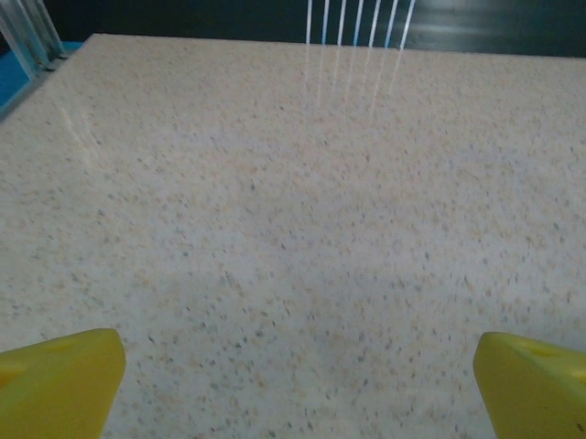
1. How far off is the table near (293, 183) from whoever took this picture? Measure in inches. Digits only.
10.3
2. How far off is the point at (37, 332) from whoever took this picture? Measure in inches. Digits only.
7.2
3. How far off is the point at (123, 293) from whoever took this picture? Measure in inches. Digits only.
7.9
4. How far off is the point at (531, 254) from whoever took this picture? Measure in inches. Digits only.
8.8
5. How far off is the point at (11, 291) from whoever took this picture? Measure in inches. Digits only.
7.8
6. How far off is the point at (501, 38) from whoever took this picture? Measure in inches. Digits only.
16.3
